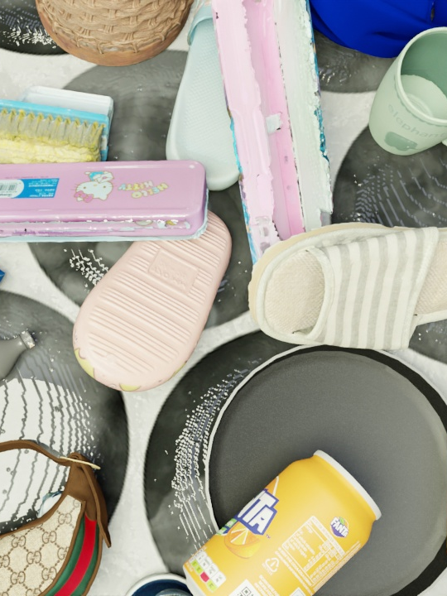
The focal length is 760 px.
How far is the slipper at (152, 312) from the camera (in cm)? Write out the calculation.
Edges: (222, 220), (95, 379)
Physical span across the view: about 17.1 cm
Span in the image = sqrt((222 - 95)^2 + (379 - 220)^2) = 203 px
Distance from the camera = focal length * physical span / span in the image = 760 * 17.1 / 203 = 64.0 cm
